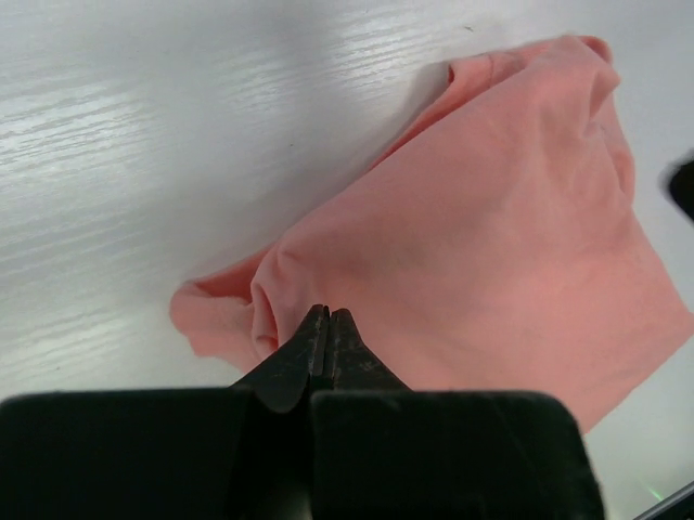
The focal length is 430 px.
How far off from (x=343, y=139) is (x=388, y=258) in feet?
0.172

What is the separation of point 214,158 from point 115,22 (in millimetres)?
51

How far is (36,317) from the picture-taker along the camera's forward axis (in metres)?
0.154

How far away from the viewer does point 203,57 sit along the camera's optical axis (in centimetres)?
14.6

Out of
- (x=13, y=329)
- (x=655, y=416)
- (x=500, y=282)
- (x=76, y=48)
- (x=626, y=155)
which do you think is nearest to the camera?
(x=76, y=48)

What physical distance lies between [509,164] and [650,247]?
0.119m

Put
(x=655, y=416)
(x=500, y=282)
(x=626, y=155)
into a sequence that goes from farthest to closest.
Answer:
(x=655, y=416), (x=626, y=155), (x=500, y=282)

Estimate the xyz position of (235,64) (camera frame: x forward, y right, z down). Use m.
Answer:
(0.150, -0.041, -0.072)

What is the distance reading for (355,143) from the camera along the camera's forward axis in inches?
6.92

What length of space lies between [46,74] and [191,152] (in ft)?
0.156

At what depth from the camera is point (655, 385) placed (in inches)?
13.09

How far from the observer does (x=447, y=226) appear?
0.563 ft

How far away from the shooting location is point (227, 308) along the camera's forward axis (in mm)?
168

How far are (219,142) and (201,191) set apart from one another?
2.0 cm

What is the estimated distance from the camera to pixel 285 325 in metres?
0.153

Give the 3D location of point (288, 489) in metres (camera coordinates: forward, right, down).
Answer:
(0.062, -0.009, 0.033)

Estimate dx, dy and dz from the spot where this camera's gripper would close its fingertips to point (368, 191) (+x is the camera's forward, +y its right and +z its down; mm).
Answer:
(12, 13, -45)

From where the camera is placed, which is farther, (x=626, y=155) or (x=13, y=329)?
(x=626, y=155)

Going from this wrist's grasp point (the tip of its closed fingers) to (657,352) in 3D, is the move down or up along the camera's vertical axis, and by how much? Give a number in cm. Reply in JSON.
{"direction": "down", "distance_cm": 3.4}

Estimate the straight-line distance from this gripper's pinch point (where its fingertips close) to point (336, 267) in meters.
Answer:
0.020

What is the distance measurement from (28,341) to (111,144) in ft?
0.262

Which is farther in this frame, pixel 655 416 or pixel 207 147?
pixel 655 416

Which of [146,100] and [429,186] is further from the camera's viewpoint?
[429,186]

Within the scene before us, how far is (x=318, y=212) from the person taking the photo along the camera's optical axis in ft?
0.528

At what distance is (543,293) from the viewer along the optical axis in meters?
0.203

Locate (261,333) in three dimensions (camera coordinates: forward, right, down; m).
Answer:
(0.158, -0.033, 0.025)

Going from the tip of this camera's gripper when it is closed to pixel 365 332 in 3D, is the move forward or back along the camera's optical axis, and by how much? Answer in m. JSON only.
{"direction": "forward", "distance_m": 0.025}
